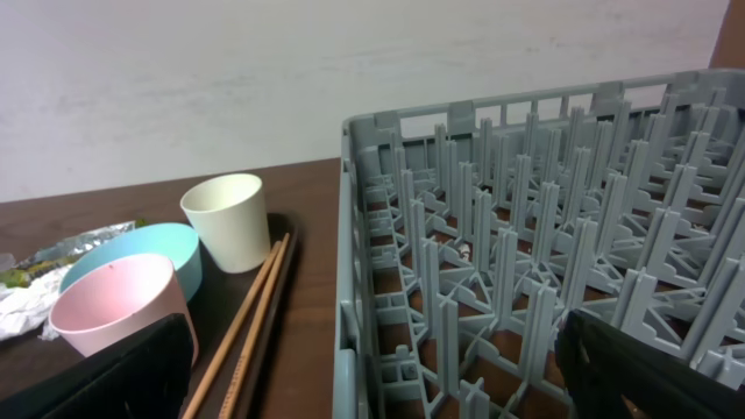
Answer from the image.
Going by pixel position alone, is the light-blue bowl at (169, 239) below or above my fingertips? In the photo, the light-blue bowl at (169, 239) is above the fingertips.
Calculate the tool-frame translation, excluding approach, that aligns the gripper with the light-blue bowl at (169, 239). In the gripper frame, pointing the fingers straight at the light-blue bowl at (169, 239) calls for a shift of 20.7 cm to the left and 11.9 cm down.
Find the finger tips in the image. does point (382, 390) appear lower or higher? Point (382, 390) is lower in the image.
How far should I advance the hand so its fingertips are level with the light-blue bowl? The forward offset of the light-blue bowl from the gripper's fingertips along the gripper's axis is 26.5 cm.
